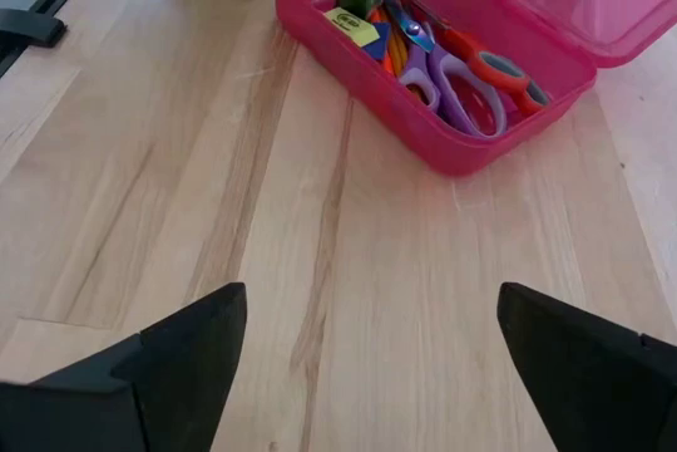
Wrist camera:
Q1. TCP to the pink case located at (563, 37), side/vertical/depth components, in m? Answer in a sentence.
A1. The fingertips need to go 0.151 m to the right, 0.081 m up and 0.214 m forward.

